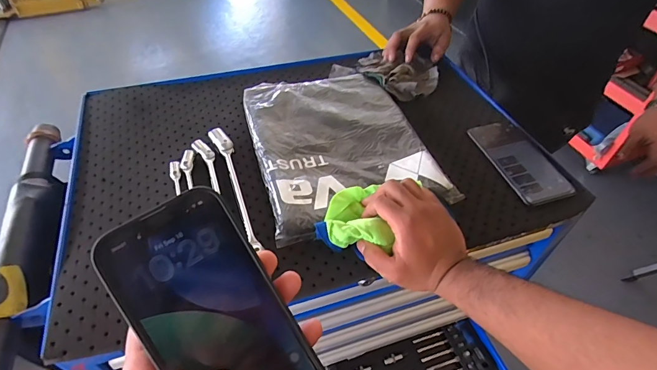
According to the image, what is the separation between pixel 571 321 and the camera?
0.30 m

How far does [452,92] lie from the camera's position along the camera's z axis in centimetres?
70.7

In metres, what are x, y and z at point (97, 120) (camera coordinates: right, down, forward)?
(-0.368, -0.103, 0.607)

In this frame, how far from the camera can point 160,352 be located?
0.20 m

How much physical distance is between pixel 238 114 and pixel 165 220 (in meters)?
0.45

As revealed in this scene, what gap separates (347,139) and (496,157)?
0.725 ft

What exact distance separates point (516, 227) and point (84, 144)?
2.050 ft

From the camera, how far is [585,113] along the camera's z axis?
1.01 metres

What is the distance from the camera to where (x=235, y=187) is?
504 mm

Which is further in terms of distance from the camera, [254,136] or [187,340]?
[254,136]

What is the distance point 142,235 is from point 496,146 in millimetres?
522

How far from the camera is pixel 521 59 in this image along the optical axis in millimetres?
987

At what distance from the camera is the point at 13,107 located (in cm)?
226.2

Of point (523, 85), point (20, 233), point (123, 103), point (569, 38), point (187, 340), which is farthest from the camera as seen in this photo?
point (523, 85)

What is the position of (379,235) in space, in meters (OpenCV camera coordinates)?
(0.058, 0.058, 0.433)

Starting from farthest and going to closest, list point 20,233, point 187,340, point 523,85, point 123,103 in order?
point 523,85
point 123,103
point 20,233
point 187,340

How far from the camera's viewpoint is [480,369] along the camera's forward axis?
2.427 feet

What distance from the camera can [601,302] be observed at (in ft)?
5.13

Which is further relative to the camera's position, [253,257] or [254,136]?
[254,136]

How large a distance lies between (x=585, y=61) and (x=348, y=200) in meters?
0.79

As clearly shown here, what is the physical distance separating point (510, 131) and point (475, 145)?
0.203ft

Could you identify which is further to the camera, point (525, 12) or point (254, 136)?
point (525, 12)

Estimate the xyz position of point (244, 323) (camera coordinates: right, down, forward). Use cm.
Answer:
(-4.9, 8.0, 22.0)
